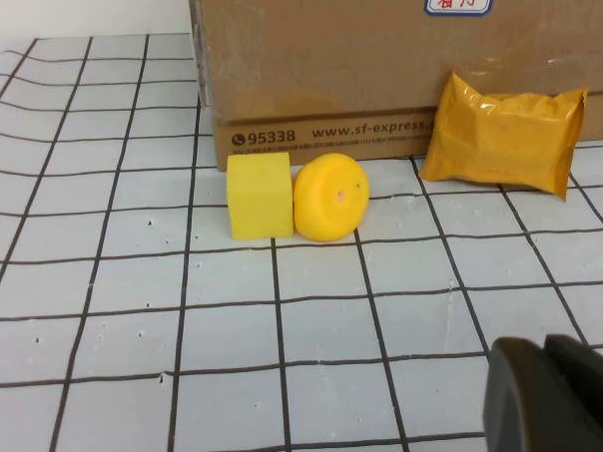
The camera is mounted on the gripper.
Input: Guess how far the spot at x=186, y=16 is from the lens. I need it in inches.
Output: approximately 21.4 in
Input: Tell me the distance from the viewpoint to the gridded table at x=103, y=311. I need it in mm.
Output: approximately 305 mm
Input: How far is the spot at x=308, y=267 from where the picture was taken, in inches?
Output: approximately 12.9 in
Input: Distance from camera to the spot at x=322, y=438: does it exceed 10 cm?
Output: yep
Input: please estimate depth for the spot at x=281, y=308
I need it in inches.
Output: approximately 12.1 in
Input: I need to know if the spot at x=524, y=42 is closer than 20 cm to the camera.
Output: nope
